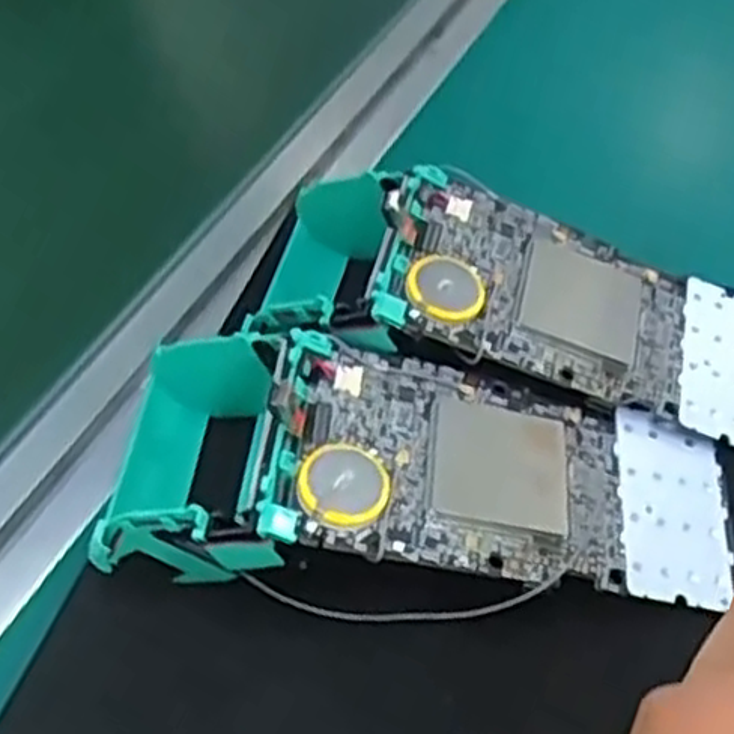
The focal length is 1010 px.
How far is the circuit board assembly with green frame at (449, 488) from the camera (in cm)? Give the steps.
Edge pixels: (126, 459), (723, 488)
Actual size: about 17.3 cm
Apparent size = sqrt((723 - 126)^2 + (488 - 459)^2) = 598 px
Depth = focal length * actual size / apparent size = 1010 * 17.3 / 598 = 29.2 cm
